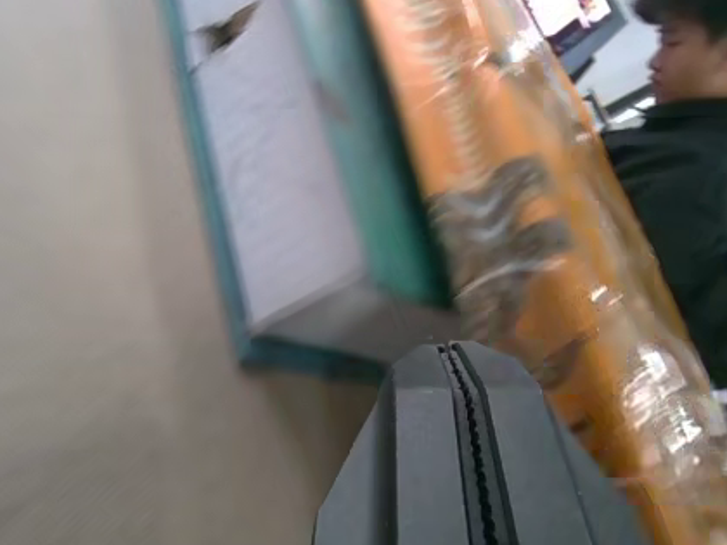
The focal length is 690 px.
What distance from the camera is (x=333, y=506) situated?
0.211 ft

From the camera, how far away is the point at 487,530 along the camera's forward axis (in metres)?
0.06

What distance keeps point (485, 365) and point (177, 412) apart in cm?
6.0

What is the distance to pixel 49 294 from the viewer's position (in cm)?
11.0

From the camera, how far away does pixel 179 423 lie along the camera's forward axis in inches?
4.58

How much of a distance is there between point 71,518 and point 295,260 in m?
0.07

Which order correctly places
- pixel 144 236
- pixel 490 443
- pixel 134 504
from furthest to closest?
1. pixel 144 236
2. pixel 134 504
3. pixel 490 443

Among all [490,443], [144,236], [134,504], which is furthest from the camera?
[144,236]

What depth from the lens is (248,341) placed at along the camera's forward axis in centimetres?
14.1

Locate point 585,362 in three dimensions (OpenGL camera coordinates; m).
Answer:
(0.035, -0.014, -0.108)

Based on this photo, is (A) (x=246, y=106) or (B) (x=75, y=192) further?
(A) (x=246, y=106)

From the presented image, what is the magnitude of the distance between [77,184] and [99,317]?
2.8 cm

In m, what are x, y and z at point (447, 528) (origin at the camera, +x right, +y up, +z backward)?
(0.008, -0.023, -0.061)

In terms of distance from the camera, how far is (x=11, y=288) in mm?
106

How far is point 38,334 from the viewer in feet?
0.34

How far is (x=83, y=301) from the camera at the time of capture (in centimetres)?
11.4

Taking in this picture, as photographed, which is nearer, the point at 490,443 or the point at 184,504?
the point at 490,443

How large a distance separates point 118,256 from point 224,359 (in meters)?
0.03

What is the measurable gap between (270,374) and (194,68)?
0.08 metres

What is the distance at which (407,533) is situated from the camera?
0.197 feet

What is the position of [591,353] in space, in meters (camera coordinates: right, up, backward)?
(0.036, -0.013, -0.108)

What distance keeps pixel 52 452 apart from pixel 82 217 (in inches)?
1.78

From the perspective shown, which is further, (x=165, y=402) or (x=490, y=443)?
(x=165, y=402)
